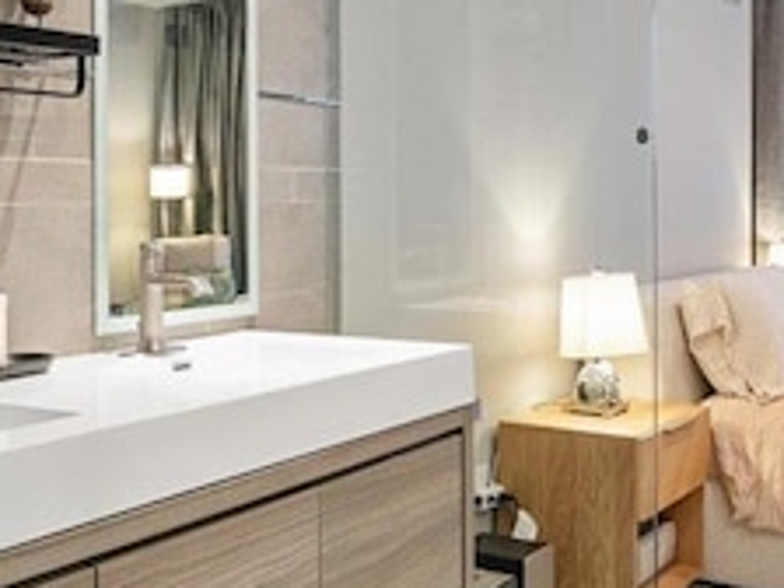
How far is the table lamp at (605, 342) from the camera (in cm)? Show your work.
Edge pixels: (603, 270), (603, 415)
Real size ≈ 33.1 cm
Size in the image = 415 - 270 = 145 px
Focal length ≈ 1160 px
Distance = focal length × real size / size in the image = 1160 × 33.1 / 145 = 264.8 cm
